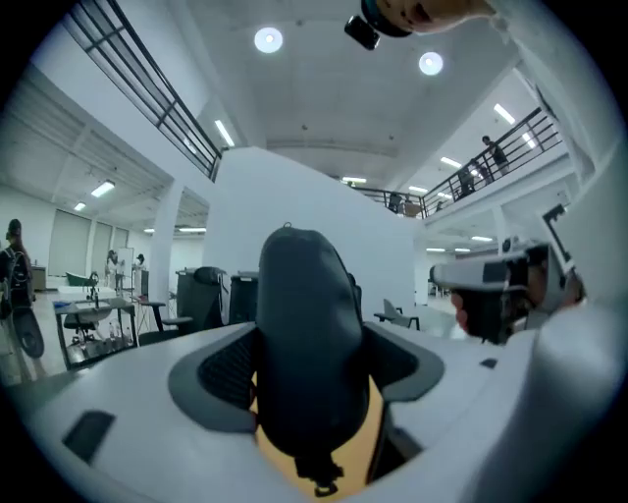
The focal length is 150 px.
Q1. Does the point at x=364, y=255 fall at a range of less than 4 m from the camera? Reply YES or NO.
A1. YES

Q2. Does the point at x=404, y=310 fall at a range of less than 3.3 m from the camera? Reply YES or NO.
A2. YES

Q3. Does the point at x=189, y=233 fall at a range of less than 2 m from the camera? Reply YES or NO.
A3. NO

Q4. Does the point at x=189, y=252 fall at a range of less than 2 m from the camera? Reply YES or NO.
A4. NO

Q5. Does the point at x=277, y=184 fall at a range of less than 4 m from the camera? Reply YES or NO.
A5. YES

Q6. Does the point at x=380, y=307 fall at a range of less than 4.2 m from the camera? Reply YES or NO.
A6. YES

Q7. Tell me how far into the scene the point at x=203, y=197 sits, measured from the camera. (Unit: meters) Leave out the unit.
A7. 2.17

